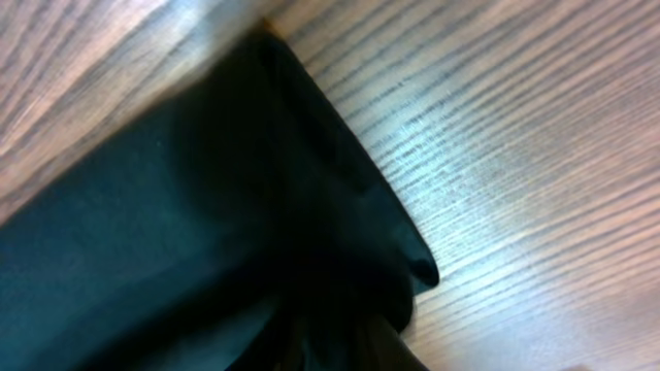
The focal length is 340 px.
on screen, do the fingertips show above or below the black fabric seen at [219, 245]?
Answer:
below
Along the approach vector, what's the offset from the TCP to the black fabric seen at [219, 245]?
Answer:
approx. 0.048 m
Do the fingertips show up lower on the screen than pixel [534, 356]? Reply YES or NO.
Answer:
NO
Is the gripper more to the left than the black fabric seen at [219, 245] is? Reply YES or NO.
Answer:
NO
